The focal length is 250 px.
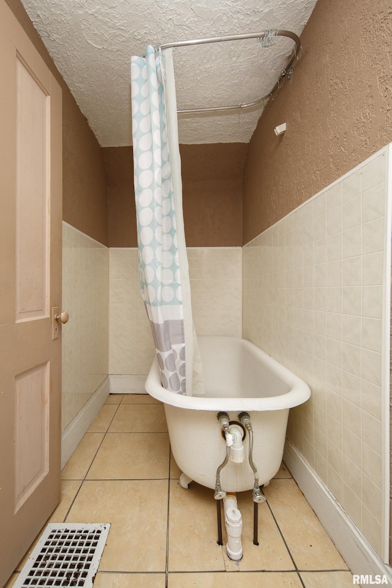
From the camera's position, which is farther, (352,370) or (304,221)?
(304,221)

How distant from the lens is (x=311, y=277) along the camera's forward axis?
1098 millimetres

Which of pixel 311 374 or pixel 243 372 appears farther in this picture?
pixel 243 372

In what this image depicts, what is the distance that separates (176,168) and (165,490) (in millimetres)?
1437

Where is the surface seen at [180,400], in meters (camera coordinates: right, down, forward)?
(-0.06, 0.39, 0.92)

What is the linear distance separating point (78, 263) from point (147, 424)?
119 cm

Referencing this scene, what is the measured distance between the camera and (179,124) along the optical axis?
178cm

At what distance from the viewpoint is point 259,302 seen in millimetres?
1839

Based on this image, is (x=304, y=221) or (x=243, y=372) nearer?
(x=304, y=221)

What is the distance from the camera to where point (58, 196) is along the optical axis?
1063 mm

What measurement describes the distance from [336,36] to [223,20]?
51 centimetres

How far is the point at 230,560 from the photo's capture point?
2.76 ft

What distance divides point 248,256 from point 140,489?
1.72 metres

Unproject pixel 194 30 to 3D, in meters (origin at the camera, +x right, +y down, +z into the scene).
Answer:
(-0.01, -1.20, 1.14)

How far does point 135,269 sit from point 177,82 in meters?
1.41

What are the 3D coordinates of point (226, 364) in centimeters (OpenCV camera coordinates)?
(25, 57, 201)

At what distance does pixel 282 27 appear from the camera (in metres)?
1.14

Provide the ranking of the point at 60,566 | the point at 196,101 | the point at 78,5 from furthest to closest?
the point at 196,101 > the point at 78,5 > the point at 60,566

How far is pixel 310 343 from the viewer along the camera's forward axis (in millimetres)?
1105

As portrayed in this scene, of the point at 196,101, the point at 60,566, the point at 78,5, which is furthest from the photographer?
the point at 196,101

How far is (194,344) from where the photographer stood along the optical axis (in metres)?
1.21

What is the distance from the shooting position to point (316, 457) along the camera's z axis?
105cm

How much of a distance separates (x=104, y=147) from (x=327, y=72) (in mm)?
1754
